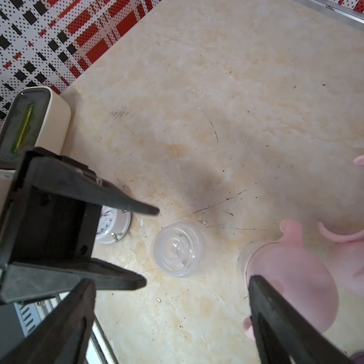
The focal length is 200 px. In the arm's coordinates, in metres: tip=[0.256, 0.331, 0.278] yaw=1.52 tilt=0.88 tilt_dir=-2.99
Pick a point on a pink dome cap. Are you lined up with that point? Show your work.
Pink dome cap: at (292, 280)
Spot straight below the gripper: (208, 278)
Error right in the image ≈ 0.075 m
Error up in the image ≈ 0.004 m
Image right, in the arm's axes = (cos(yaw), sin(yaw)) = (cos(1.52), sin(1.52)) = (0.051, 0.999)
Image up, in the arm's axes = (-sin(yaw), cos(yaw)) = (-0.999, 0.051)
Move = error right * image right + error up * image up = 0.075 * (0.051, 0.999) + 0.004 * (-0.999, 0.051) = (0.000, 0.075) m
New position = tip + move = (0.256, 0.331) + (0.000, 0.075) = (0.256, 0.406) m
Length of the move = sqrt(0.000^2 + 0.075^2) = 0.075 m
Lined up (within 0.02 m)? 0.075 >= 0.02, so no
